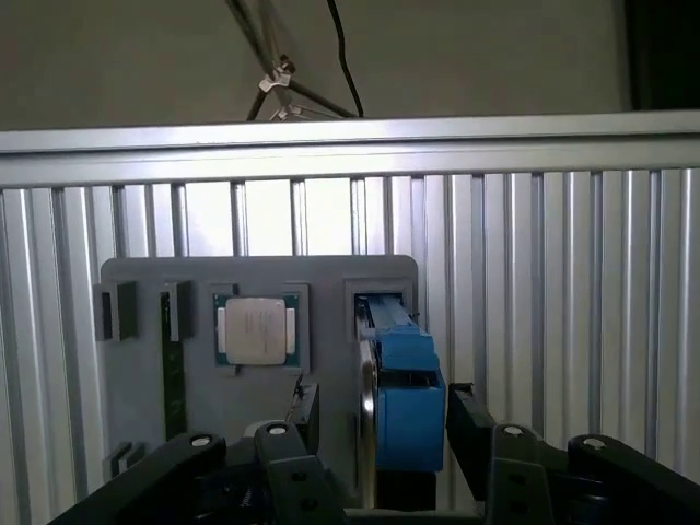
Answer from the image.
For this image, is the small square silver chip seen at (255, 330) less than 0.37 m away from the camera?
Yes
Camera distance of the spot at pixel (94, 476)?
It's roughly 0.292 m from the lens.
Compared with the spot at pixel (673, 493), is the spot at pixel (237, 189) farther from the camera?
Yes
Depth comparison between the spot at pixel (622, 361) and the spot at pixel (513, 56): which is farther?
My answer is the spot at pixel (513, 56).
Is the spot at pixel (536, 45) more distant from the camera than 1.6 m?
No
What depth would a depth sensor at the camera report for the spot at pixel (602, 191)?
It's roughly 0.287 m from the lens.
